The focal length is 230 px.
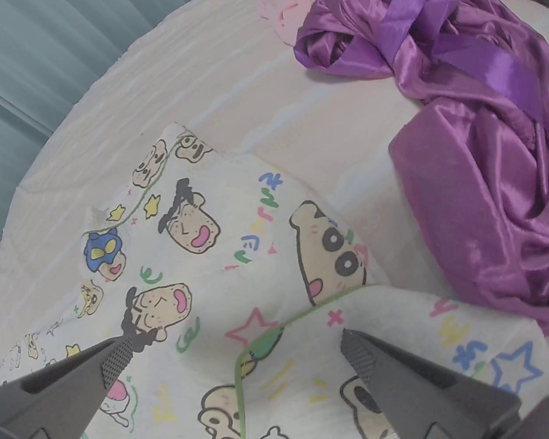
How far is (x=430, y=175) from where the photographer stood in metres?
0.088

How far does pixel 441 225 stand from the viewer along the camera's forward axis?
8.0 cm

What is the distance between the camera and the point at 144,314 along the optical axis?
5.04 inches

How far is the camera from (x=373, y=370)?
68 mm

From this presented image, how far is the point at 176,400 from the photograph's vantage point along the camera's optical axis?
0.090 meters

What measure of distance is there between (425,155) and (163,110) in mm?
278

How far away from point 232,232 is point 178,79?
27.5 cm

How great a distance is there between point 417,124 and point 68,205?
0.421 meters

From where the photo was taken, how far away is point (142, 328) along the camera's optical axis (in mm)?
125

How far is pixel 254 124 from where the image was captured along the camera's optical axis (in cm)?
17.1

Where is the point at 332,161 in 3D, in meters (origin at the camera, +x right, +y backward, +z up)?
(0.035, -0.135, 0.035)

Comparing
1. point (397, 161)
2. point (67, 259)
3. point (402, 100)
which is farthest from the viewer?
point (67, 259)

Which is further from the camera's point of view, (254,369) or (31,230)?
(31,230)

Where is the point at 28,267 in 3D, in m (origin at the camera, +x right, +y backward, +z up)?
(-0.443, -0.258, -0.088)

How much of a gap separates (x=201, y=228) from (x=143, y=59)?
0.576 meters

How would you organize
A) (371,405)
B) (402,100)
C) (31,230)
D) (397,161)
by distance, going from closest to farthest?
(371,405), (397,161), (402,100), (31,230)

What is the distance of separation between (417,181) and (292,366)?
95 mm

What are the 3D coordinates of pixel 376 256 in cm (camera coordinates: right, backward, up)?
(4.9, -10.5, -1.7)

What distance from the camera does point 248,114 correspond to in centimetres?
18.0

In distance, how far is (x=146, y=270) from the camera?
14.0 cm

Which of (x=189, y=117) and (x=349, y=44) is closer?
(x=349, y=44)

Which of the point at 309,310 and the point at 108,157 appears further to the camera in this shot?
the point at 108,157

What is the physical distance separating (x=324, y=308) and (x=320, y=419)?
4.9cm
